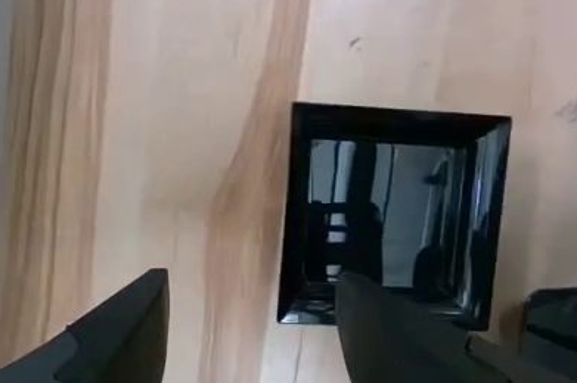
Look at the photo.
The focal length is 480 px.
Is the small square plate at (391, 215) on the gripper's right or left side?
right

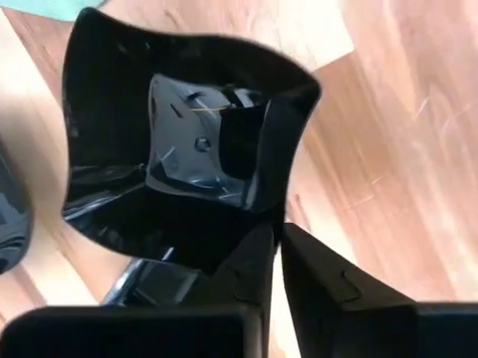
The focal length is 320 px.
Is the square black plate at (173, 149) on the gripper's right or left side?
left

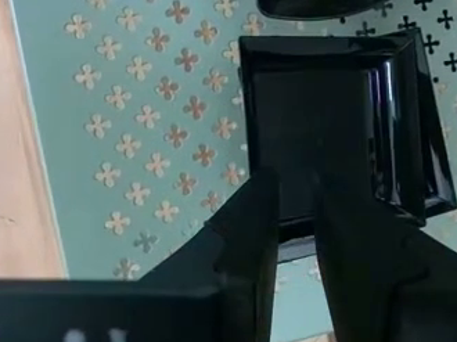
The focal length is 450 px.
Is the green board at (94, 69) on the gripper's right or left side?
left

